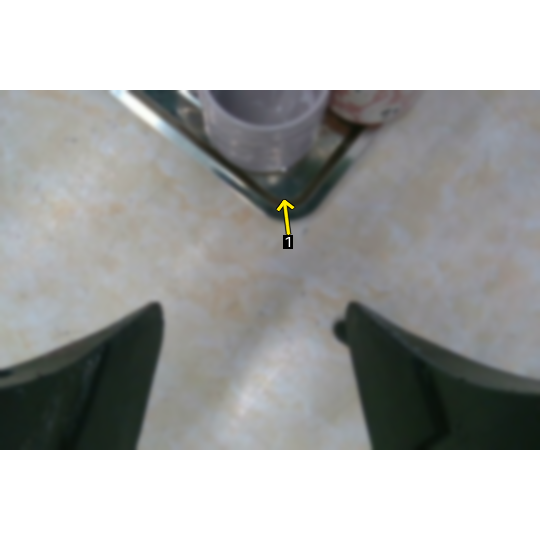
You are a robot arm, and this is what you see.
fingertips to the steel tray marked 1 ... 17.5 cm
